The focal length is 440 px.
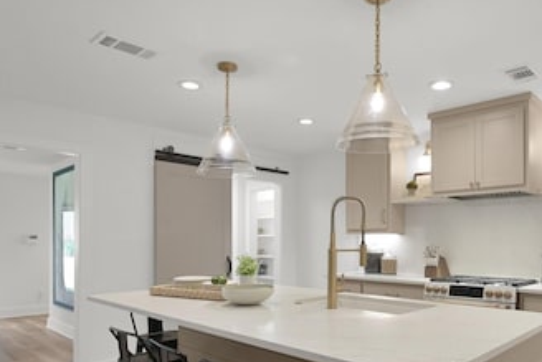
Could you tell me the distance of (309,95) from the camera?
367 centimetres

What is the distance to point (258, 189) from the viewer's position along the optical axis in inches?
267

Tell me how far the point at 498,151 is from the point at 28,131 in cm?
390

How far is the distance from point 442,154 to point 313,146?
6.44 feet

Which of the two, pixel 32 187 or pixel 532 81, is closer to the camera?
pixel 532 81

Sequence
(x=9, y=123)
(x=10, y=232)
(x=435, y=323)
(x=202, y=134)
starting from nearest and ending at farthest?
(x=435, y=323) → (x=9, y=123) → (x=202, y=134) → (x=10, y=232)

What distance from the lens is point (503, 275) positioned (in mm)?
3733

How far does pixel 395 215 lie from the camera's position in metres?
4.51

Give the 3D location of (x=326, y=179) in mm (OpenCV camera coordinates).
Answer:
(760, 4, 5780)

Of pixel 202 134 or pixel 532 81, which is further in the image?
pixel 202 134

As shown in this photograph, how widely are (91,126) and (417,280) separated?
3.32 m

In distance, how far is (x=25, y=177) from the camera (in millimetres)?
8211

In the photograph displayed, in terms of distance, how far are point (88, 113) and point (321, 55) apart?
248 cm

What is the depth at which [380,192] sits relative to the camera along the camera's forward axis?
14.9 feet

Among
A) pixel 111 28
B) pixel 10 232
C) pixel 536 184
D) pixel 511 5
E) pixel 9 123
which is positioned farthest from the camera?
pixel 10 232

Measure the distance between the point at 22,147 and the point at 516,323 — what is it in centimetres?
403

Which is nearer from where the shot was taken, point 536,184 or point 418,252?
point 536,184

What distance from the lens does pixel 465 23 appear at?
2.37m

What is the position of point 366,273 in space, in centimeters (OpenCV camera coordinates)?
(104, 100, 457)

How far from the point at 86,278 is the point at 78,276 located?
0.07 meters

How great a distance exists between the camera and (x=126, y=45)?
2.95 m

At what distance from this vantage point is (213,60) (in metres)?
3.07

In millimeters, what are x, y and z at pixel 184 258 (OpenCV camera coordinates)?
(-898, 865, 4870)
